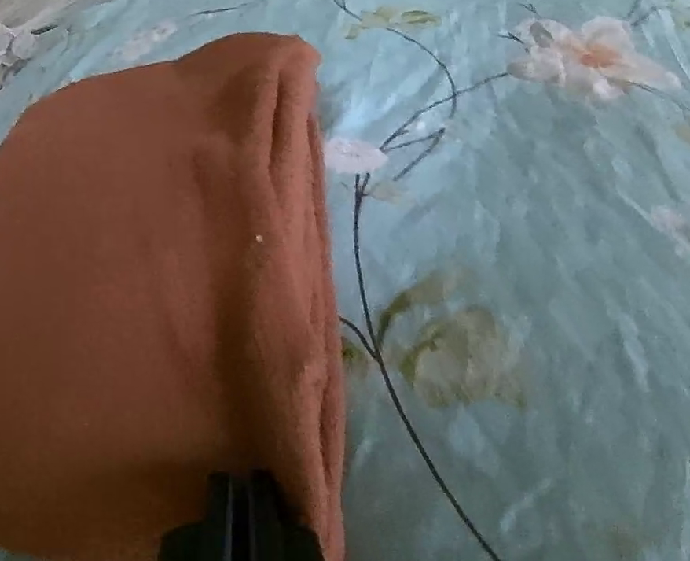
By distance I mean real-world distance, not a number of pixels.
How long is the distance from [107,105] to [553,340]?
0.262m

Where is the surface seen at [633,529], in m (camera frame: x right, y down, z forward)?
(0.075, 0.054, 0.091)

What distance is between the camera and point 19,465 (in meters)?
0.122

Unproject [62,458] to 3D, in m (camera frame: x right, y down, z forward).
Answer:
(-0.086, 0.053, 0.122)

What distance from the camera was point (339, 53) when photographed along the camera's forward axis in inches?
12.01

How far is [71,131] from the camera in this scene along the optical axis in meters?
0.238

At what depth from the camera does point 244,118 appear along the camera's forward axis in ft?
0.626

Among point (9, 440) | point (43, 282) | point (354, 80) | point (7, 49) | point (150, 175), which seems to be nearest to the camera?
point (9, 440)

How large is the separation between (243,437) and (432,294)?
0.267 ft

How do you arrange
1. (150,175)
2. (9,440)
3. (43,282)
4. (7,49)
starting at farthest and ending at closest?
(7,49), (150,175), (43,282), (9,440)

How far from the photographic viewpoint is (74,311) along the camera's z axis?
0.149 m

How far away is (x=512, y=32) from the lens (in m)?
0.285

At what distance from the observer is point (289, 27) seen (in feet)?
1.104

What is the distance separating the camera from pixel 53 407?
0.131 meters

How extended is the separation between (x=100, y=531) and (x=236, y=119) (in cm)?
16.5

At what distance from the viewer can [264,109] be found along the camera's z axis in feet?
0.622

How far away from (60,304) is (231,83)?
0.135 m

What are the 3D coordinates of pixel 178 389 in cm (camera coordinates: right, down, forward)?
(-4.8, 3.1, 13.0)

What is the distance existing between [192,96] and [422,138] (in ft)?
0.384

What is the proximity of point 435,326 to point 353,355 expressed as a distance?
29 mm

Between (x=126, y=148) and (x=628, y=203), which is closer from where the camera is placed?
(x=628, y=203)

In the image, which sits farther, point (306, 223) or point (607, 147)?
point (607, 147)
